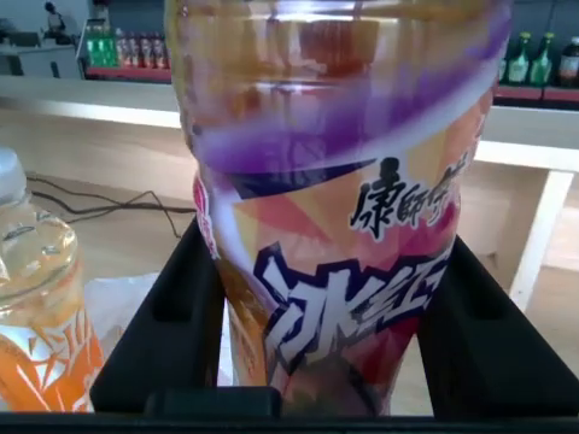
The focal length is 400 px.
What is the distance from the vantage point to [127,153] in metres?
0.594

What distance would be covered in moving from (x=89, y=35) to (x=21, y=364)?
191.3cm

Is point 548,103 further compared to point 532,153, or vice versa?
point 548,103

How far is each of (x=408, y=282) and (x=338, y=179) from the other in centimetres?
3.0

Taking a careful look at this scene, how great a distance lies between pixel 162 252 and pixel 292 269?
43.0cm

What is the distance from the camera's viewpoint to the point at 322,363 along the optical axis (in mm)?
90

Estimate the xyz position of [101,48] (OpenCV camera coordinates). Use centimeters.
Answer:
(-85.1, -76.2, 175.5)

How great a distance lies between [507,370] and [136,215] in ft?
1.806

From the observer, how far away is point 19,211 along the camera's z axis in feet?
0.587

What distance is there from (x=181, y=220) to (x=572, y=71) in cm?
156.4

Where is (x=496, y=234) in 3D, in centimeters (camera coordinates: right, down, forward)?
(23.4, 2.0, 44.6)

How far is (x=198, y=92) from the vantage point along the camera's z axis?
6.6 centimetres

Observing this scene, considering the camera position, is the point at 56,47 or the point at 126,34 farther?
the point at 56,47

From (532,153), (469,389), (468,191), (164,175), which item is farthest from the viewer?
(164,175)

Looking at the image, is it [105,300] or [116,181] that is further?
[116,181]

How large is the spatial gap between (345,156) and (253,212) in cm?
2.0

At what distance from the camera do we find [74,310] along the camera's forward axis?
20.4 cm

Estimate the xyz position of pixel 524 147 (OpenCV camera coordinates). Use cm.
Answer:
(19.0, -5.6, 32.0)

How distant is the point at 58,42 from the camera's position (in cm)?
278.3

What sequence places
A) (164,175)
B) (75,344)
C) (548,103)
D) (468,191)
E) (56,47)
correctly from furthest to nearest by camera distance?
(56,47)
(548,103)
(164,175)
(468,191)
(75,344)

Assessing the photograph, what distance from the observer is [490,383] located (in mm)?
66

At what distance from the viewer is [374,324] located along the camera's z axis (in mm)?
86

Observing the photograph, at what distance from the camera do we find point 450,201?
77 millimetres
